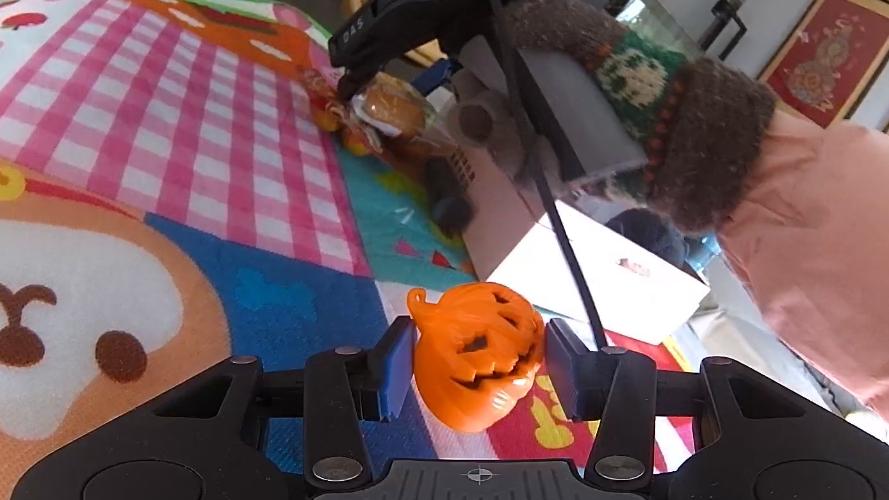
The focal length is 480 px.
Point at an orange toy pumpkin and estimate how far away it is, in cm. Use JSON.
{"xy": [477, 362], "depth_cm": 13.1}
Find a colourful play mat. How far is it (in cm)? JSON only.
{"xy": [157, 125], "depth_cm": 18.1}
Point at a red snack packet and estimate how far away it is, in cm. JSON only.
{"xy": [326, 112], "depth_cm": 30.2}
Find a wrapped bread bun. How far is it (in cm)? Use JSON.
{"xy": [391, 109], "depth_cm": 31.1}
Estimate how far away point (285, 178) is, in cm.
22.7
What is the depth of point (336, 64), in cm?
27.7
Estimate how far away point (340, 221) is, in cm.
23.3
